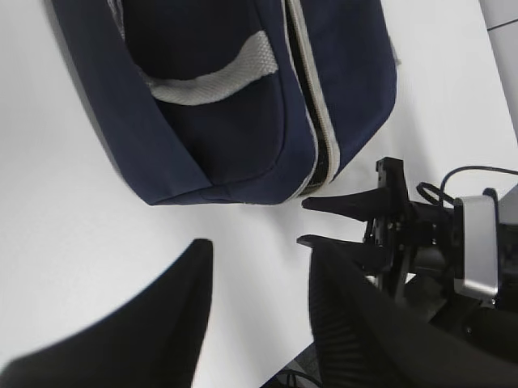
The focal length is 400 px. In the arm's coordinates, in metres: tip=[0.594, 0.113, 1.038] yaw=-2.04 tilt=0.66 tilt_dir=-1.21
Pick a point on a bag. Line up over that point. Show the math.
Bag: at (225, 101)
Spot straight below the gripper: (120, 240)
Offset right in the image ≈ 0.017 m
Offset up in the image ≈ 0.080 m
Image right, in the arm's axes = (cos(yaw), sin(yaw)) = (cos(-2.04), sin(-2.04)) = (-0.452, -0.892)
Image up, in the arm's axes = (-sin(yaw), cos(yaw)) = (0.892, -0.452)
Move = offset right × image right + offset up × image up = 0.017 × (-0.452, -0.892) + 0.080 × (0.892, -0.452) = (0.064, -0.051) m
New position = tip + move = (0.594, 0.113) + (0.064, -0.051) = (0.658, 0.062) m
Distance to move = √(0.064² + (-0.051)²) = 0.082 m
Lined up already (within 0.02 m)? 0.082 ≥ 0.02, so no
